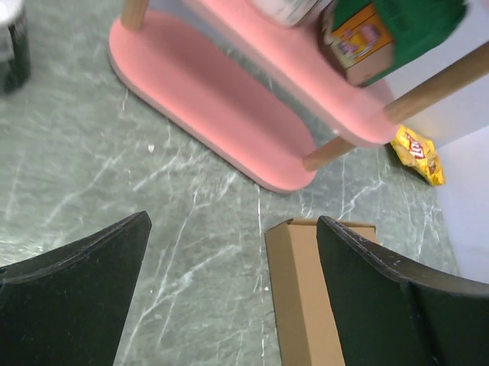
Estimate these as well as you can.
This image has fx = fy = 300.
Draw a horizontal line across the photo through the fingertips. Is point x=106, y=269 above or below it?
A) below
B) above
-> A) below
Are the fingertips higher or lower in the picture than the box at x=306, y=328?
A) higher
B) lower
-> A) higher
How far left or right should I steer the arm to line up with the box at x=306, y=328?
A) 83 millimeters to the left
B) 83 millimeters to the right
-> B) 83 millimeters to the right
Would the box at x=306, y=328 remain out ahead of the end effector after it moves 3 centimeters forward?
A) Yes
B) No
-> B) No
